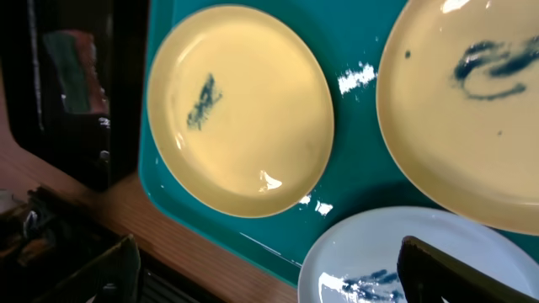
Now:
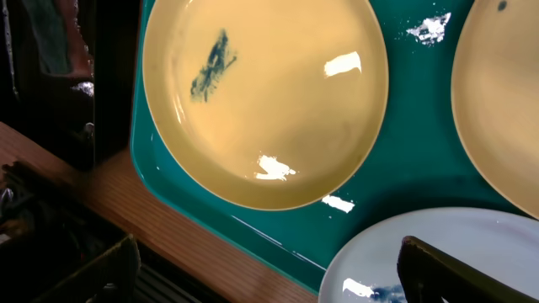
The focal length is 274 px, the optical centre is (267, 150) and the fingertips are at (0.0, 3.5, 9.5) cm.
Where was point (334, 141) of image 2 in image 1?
[301, 158]
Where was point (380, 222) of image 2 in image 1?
[341, 221]
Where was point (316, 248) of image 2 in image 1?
[296, 248]
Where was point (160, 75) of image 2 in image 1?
[162, 109]
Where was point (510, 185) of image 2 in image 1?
[434, 187]
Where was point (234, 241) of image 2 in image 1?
[227, 246]
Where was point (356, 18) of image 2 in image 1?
[308, 68]
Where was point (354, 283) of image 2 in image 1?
[328, 276]
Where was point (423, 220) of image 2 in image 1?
[375, 217]
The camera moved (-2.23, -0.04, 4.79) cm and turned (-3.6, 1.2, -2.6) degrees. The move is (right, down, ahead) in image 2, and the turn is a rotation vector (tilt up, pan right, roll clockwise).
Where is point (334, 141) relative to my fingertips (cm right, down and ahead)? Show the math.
Same point in image 1: (301, 158)
Lens distortion: small
Corrected for the turn = (301, 158) rotated by (3.6, -1.2, 2.6) degrees = (295, 142)
Disparity in x = 295 − 334 = -39 px
Pixels from centre = 295 − 267 = 28 px
Depth = (focal length × move right − pixels from centre × move ahead) ÷ disparity = (274 × (-2.23) − 28 × 4.79) ÷ (-39) = (-611.02 − 134.12) ÷ (-39) = -745.14 ÷ (-39) = 19.1 cm
Right of the camera = (x − centre x) × depth ÷ focal length = (334 − 267) × 19.1 ÷ 274 = 4.7 cm
Down from the camera = (y − centre y) × depth ÷ focal length = (141 − 150) × 19.1 ÷ 274 = -0.6 cm
Offset = (right, down, depth) − fingertips = (4.7, -0.6, 19.1) − (0.0, 3.5, 9.5) = (4.7, -4.1, 9.6) cm
Between the fingers? no
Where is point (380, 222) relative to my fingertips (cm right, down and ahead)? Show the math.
Same point in image 1: (341, 221)
Lens distortion: small
Corrected for the turn = (341, 221) rotated by (3.6, -1.2, 2.6) degrees = (331, 206)
Disparity in x = 331 − 380 = -49 px
Pixels from centre = 331 − 267 = 64 px
Depth = (focal length × move right − pixels from centre × move ahead) ÷ disparity = (274 × (-2.23) − 64 × 4.79) ÷ (-49) = (-611.02 − 306.56) ÷ (-49) = -917.58 ÷ (-49) = 18.7 cm
Right of the camera = (x − centre x) × depth ÷ focal length = (380 − 267) × 18.7 ÷ 274 = 7.7 cm
Down from the camera = (y − centre y) × depth ÷ focal length = (222 − 150) × 18.7 ÷ 274 = 4.9 cm
Offset = (right, down, depth) − fingertips = (7.7, 4.9, 18.7) − (0.0, 3.5, 9.5) = (7.7, 1.4, 9.2) cm
Between the fingers? no
